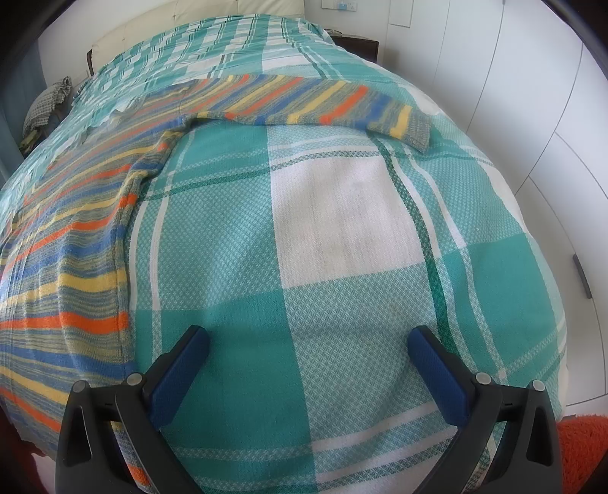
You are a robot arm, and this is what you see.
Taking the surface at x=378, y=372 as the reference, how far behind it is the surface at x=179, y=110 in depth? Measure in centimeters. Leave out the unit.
12.8
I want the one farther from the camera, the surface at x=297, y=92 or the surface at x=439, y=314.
surface at x=297, y=92
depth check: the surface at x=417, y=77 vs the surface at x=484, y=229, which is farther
surface at x=417, y=77
